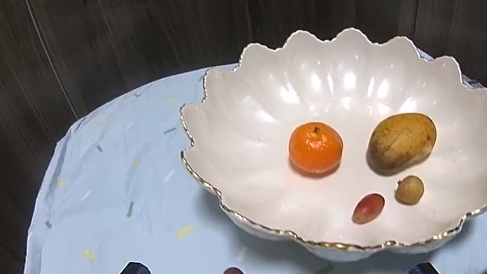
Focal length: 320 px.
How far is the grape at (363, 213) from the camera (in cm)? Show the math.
Physical size ≈ 3.0 cm
Endpoints: (354, 223), (381, 196)
Size in the image = sqrt((381 - 354)^2 + (223 - 196)^2) = 38 px
Distance from the camera = focal length * physical size / size in the image = 320 * 3.0 / 38 = 25.3 cm
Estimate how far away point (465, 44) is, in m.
0.421
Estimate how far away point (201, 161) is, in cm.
23.7
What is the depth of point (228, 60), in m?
0.696
